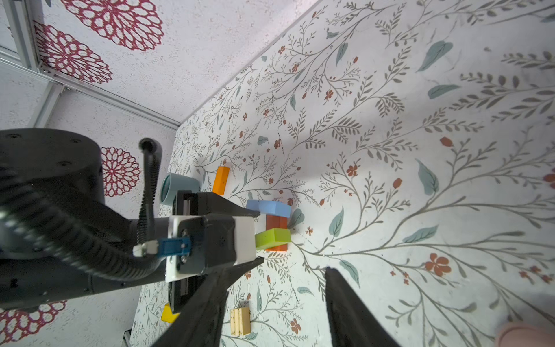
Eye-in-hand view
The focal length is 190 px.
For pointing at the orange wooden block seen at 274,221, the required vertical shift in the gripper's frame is down.
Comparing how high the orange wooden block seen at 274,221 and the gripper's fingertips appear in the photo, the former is higher.
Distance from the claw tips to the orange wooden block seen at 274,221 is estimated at 176 mm.
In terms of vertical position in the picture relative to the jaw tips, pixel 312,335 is further down.
